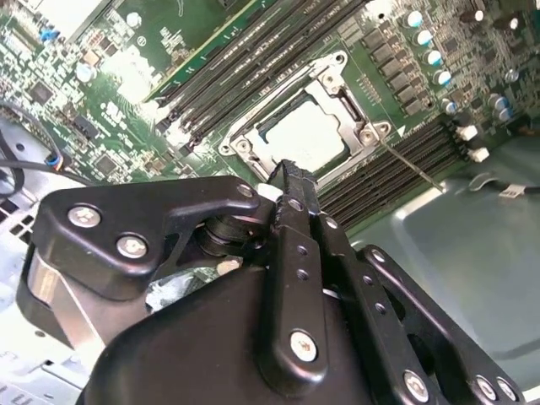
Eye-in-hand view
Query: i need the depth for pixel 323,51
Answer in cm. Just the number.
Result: 20.3
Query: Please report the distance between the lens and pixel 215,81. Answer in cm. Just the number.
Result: 20.6
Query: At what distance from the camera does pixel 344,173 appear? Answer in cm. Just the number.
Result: 24.2
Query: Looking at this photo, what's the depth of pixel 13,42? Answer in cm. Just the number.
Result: 19.7
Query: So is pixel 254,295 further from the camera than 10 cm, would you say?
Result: No.
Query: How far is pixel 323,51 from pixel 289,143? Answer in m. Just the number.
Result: 0.060
